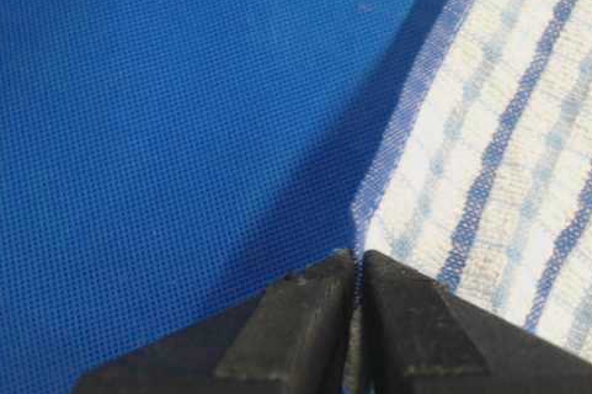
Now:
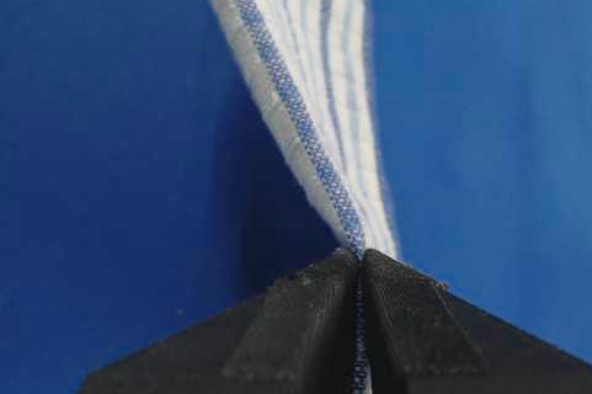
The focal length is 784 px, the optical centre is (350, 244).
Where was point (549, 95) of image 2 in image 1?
out of view
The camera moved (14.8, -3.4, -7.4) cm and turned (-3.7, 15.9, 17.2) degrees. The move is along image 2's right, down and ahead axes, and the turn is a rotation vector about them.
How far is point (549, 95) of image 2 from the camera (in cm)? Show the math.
Same point in image 1: out of view, so can't triangulate
Depth by eye ≈ 34.3 cm
